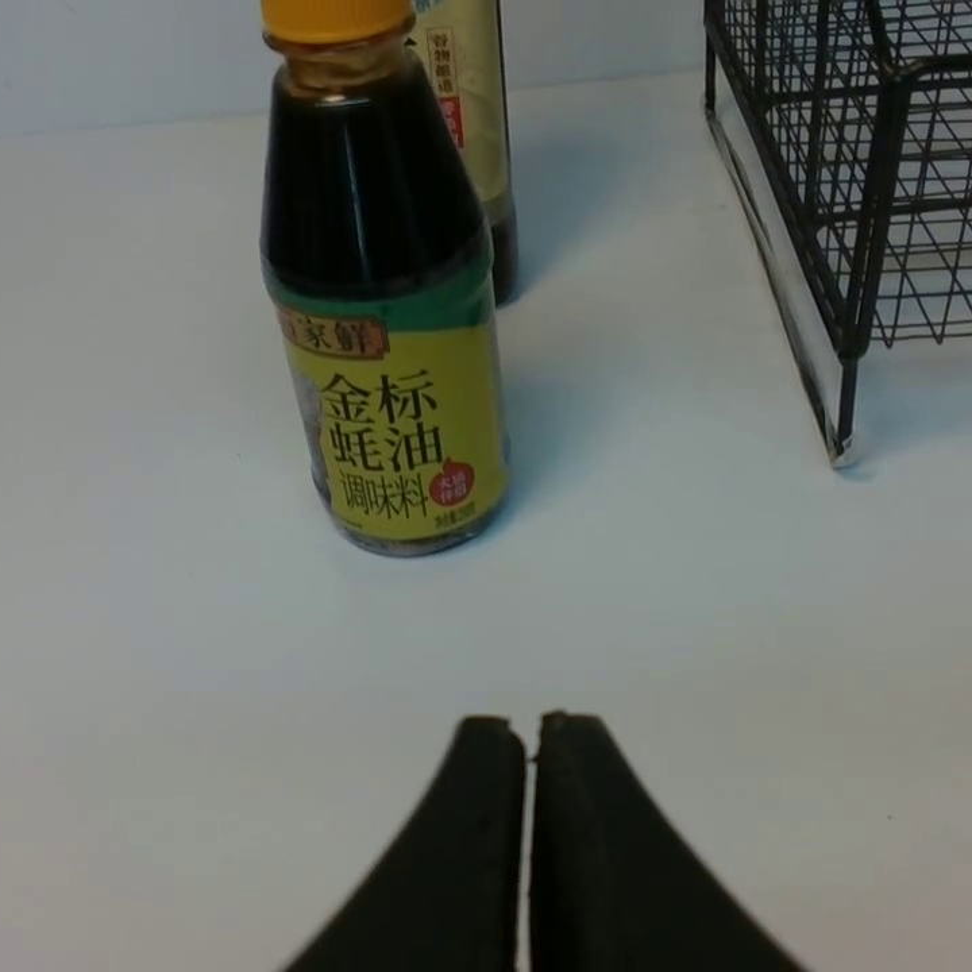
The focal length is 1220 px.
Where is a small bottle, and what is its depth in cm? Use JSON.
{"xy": [385, 311], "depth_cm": 28.3}
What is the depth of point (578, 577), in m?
0.33
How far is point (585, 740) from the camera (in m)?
0.11
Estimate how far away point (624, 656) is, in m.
0.31
